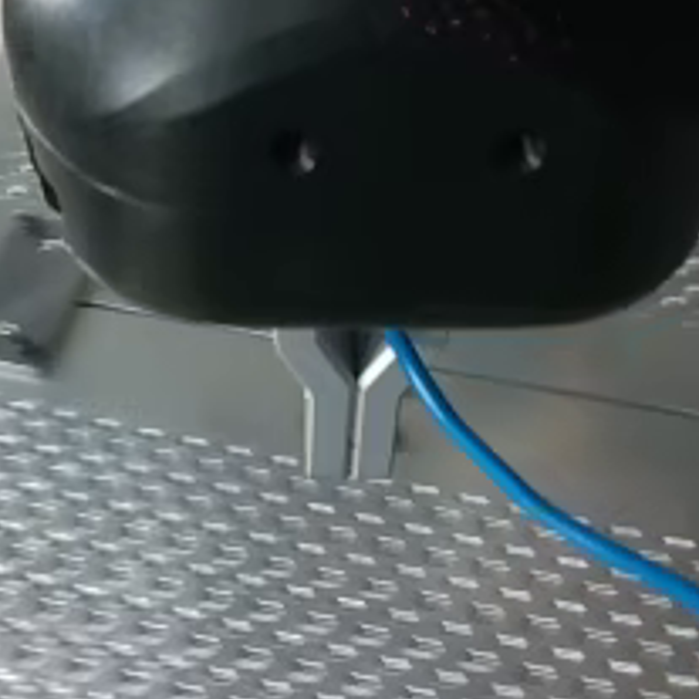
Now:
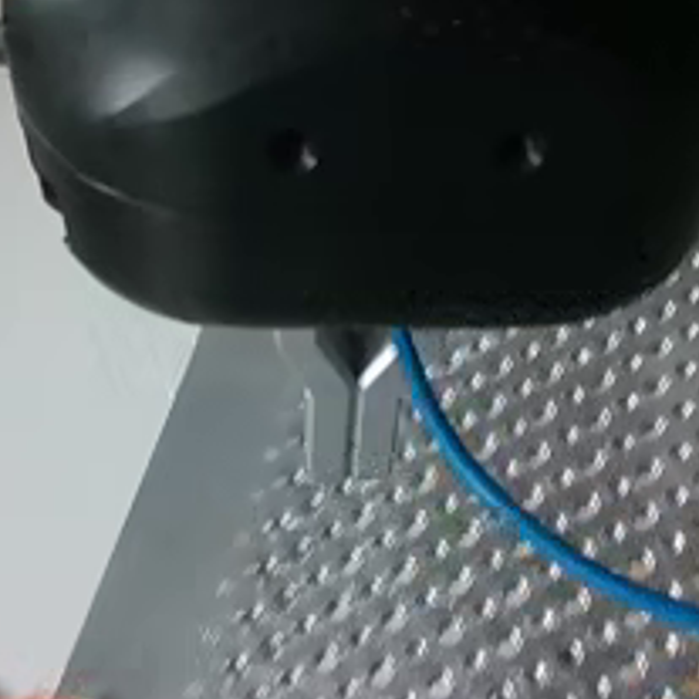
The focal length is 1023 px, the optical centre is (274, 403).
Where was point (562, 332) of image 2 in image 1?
[42, 510]
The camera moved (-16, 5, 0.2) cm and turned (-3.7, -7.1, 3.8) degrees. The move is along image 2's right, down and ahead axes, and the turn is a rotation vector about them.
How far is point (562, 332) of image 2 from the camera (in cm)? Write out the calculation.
Same point in image 1: (42, 510)
Lens distortion: small
Corrected for the turn = (42, 510) rotated by (3.7, 7.1, -3.8) degrees = (178, 453)
Shift in x = 178 − 562 = -384 px
Pixels from centre = 178 − 274 = -96 px
Depth = (focal length × move right − pixels from centre × move ahead) / shift = (1023 × (-16) − (-96) × 0.2) / (-384) = (-16368 − (-19.2)) / (-384) = -16348.8 / (-384) = 42.6 cm
